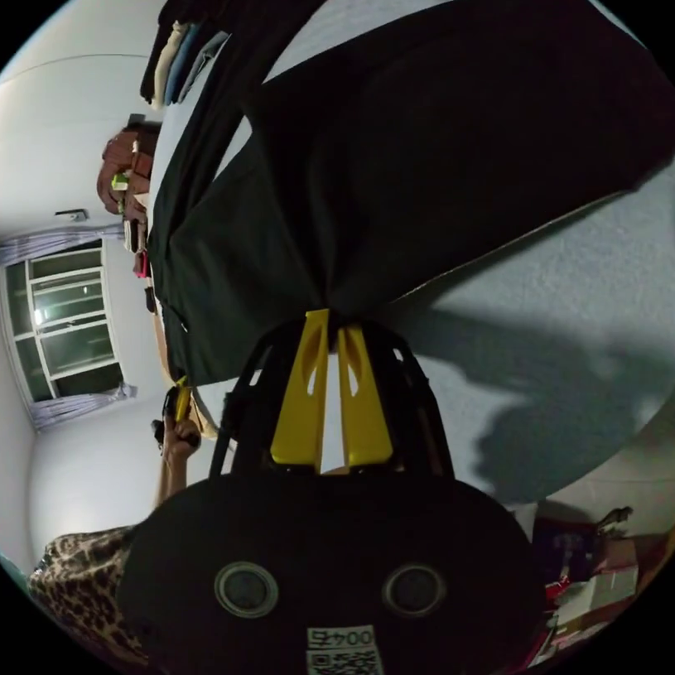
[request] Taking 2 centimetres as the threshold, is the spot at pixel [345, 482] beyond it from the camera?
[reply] yes
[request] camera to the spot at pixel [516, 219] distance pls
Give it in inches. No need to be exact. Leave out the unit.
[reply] 3
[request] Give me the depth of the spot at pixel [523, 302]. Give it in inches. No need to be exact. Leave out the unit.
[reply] 4
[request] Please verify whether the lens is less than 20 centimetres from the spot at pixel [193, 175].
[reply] no
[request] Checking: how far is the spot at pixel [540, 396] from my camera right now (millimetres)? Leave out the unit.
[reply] 93
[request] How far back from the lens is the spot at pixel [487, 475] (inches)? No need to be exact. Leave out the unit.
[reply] 5
